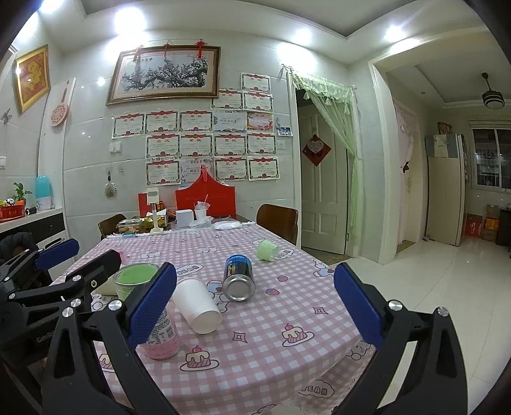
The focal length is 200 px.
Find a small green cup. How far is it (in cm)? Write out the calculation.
Position in the image: (267, 251)
Edge pixels: (257, 246), (276, 256)
Span in the image = sqrt((276 - 257)^2 + (256 - 246)^2) = 21 px
Physical span ≈ 6.2 cm
Distance = focal length * physical span / span in the image = 200 * 6.2 / 21 = 59.0 cm
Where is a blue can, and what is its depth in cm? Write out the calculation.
Position in the image: (239, 278)
Edge pixels: (223, 278), (253, 278)
Span in the image = 253 - 223 = 30 px
Physical span ≈ 5.7 cm
Distance = focal length * physical span / span in the image = 200 * 5.7 / 30 = 38.0 cm
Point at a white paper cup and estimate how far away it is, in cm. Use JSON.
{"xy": [196, 305], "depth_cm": 27.0}
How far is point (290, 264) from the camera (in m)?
0.54
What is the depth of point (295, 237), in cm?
104.2
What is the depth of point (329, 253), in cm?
242.6
